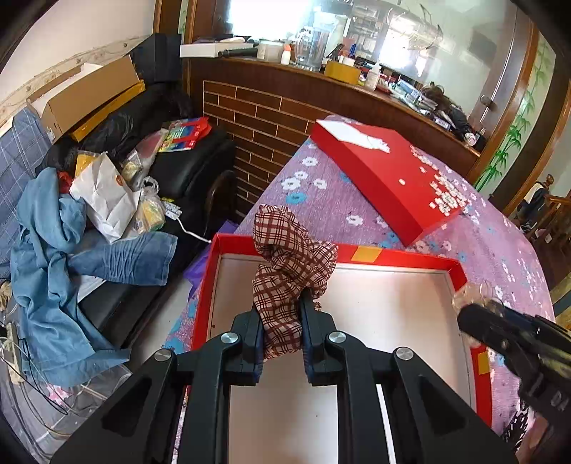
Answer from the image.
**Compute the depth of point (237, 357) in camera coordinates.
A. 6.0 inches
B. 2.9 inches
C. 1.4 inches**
B.

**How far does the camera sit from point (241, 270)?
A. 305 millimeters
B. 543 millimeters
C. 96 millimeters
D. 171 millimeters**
D.

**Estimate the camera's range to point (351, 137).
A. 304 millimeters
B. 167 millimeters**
A.

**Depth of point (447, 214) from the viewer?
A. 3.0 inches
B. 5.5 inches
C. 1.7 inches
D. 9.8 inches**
D.

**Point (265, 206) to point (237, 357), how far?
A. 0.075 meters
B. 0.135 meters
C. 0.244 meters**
A.

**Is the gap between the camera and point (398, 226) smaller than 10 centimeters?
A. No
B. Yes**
A.

